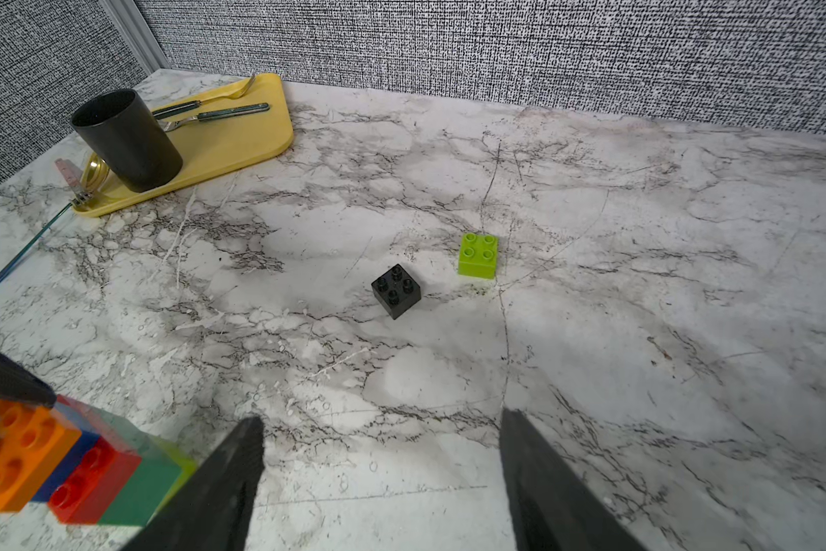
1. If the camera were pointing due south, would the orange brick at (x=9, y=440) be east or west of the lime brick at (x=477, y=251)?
east
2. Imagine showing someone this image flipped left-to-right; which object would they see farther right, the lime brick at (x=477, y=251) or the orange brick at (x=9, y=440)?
the orange brick
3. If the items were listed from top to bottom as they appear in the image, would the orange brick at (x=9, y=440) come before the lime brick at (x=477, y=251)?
no
